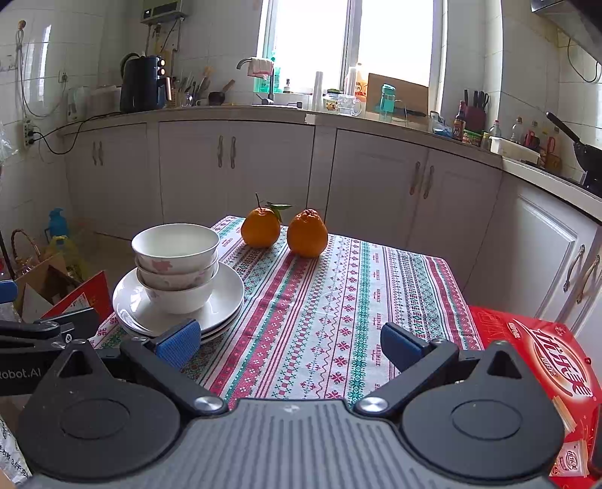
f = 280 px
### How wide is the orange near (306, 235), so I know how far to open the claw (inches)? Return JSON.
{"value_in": 3.0}

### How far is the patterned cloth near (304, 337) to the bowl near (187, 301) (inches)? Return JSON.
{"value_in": 6.3}

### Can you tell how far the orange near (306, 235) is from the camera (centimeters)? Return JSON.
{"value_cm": 52.2}

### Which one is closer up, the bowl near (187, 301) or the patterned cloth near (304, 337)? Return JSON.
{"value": "bowl"}

